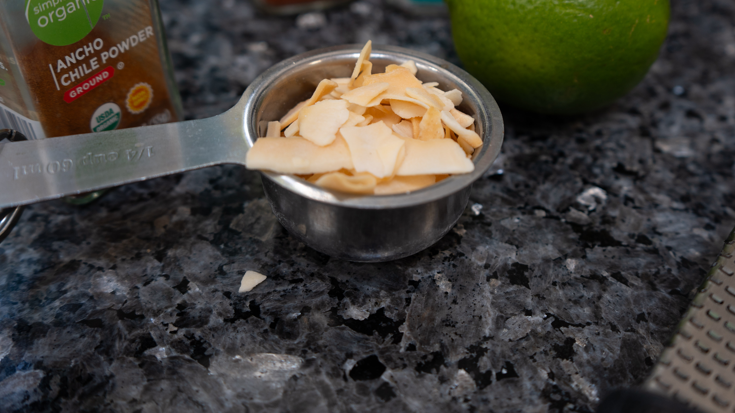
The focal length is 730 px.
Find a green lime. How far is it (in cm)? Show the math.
Position in the image: (558, 12)
Endpoints: (451, 13), (667, 10)
Span in the image = √((667 - 451)² + (13 - 10)²) = 216 px
Real span ≈ 5.9 cm
Depth = focal length · real span / span in the image = 730 · 5.9 / 216 = 19.9 cm
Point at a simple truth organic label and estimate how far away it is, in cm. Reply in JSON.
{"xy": [64, 2], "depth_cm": 17.0}
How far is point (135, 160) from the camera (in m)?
0.163
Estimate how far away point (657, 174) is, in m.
0.217
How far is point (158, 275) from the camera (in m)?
0.180
